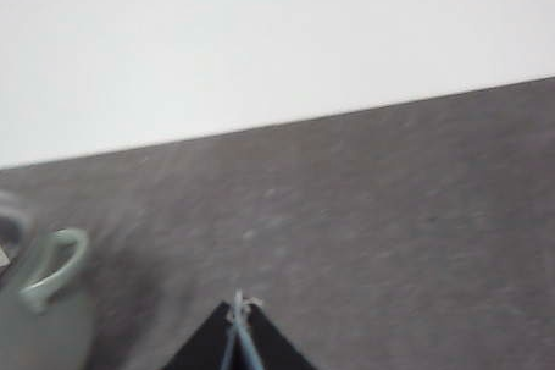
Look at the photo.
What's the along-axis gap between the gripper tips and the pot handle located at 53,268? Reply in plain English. About 25.1 centimeters, forward only.
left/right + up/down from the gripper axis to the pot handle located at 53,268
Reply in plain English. It's 14.1 centimeters left and 11.9 centimeters down.
